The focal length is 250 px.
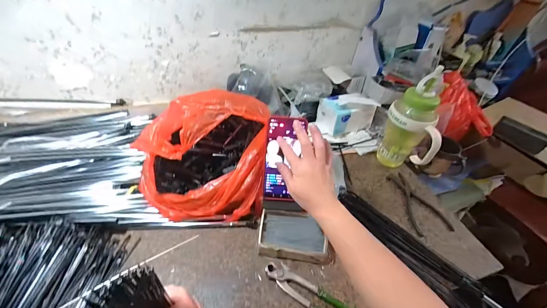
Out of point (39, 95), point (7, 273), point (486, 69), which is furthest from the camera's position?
point (486, 69)

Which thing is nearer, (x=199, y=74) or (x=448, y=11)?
(x=199, y=74)

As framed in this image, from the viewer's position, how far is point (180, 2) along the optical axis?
0.595 metres

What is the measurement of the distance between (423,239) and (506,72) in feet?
3.250

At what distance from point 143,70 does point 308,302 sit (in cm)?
67.0

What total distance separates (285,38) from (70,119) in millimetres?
628

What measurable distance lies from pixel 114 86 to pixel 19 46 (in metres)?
0.190

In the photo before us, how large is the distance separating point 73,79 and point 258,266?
2.132 feet

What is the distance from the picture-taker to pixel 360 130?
2.534 feet

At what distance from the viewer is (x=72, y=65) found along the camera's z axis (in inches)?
24.39

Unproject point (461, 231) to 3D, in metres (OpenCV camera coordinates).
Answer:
(0.423, 0.175, 0.568)

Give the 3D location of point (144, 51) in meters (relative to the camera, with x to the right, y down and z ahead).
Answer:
(-0.330, -0.261, 0.647)

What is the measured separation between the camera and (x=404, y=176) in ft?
2.220

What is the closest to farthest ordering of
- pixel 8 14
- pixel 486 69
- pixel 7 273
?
pixel 7 273, pixel 8 14, pixel 486 69

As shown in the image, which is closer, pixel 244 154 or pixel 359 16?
pixel 244 154

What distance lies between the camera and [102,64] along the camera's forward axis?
2.104 feet

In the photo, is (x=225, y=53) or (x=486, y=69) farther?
(x=486, y=69)

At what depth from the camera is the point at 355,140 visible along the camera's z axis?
0.749 metres

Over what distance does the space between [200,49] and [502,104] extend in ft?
4.051

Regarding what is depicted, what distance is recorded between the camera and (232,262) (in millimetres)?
470

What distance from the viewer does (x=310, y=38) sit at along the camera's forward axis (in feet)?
2.540

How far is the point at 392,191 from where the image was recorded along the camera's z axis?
25.20 inches

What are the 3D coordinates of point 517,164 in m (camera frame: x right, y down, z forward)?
(0.799, 0.035, 0.828)
